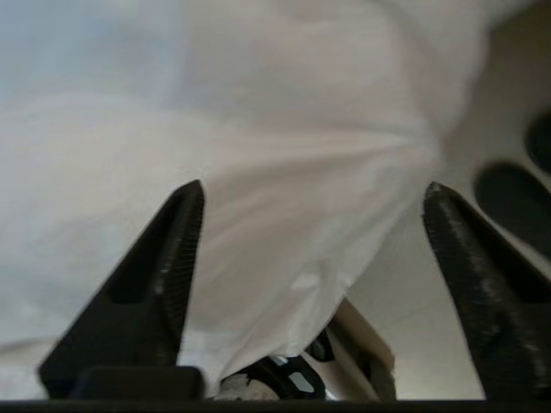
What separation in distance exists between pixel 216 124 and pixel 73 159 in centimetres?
10.1

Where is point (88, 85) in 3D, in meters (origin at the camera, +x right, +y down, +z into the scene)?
(-0.114, -0.074, 0.229)

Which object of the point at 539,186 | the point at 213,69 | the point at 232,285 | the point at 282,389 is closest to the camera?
the point at 213,69

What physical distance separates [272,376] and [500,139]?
0.68 m

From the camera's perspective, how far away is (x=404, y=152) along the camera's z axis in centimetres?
28.1

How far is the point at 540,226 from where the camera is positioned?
730 mm

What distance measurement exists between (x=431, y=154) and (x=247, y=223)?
154 mm

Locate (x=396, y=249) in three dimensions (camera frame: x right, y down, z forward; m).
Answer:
(0.290, 0.104, 0.883)

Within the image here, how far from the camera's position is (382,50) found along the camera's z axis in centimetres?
22.7

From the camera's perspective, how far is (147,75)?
0.22m

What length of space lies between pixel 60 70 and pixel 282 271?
22.7 cm

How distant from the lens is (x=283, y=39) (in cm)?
21.4

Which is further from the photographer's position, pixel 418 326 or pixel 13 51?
pixel 418 326

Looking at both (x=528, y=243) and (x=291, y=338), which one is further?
(x=528, y=243)

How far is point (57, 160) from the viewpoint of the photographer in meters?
0.26

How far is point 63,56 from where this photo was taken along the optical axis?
8.68 inches

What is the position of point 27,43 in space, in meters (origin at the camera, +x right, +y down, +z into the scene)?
(-0.145, -0.096, 0.220)

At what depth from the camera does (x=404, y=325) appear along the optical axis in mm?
936

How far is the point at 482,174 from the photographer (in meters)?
0.79

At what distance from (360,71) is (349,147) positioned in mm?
56

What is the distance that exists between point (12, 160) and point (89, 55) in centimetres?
10.7

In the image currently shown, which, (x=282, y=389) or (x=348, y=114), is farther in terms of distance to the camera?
(x=282, y=389)

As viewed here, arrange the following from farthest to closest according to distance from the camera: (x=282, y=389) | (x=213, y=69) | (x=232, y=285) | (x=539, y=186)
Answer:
(x=539, y=186), (x=282, y=389), (x=232, y=285), (x=213, y=69)
